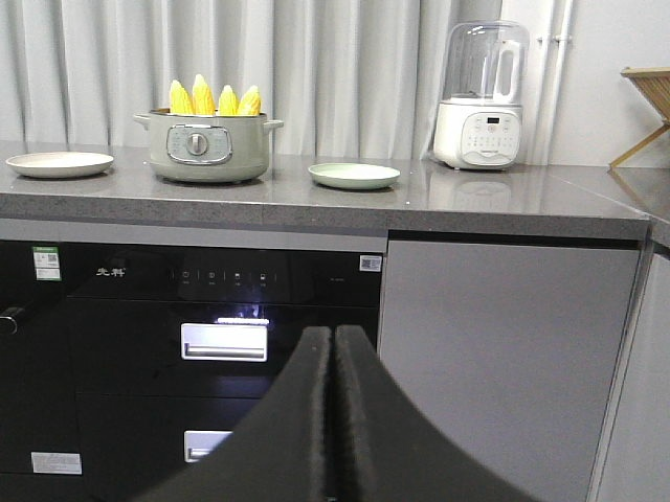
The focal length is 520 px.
[request] How long is it, the white blender-like appliance? In m, please.
[reply] Roughly 0.37 m at its longest.
[request] Judging by the image, how wide do you think the white blender-like appliance is? In m, please.
[reply] Close to 0.22 m.
[request] I'm trying to tell which is farther from the camera, the wooden rack or the pot.
[reply] The wooden rack, by depth.
[request] What's the range from the camera to the corn? In m, please.
[reply] The depth is 1.14 m.
[request] Checking: how far is the white blender-like appliance from my camera right now? In m, please.
[reply] Maybe 1.36 m.
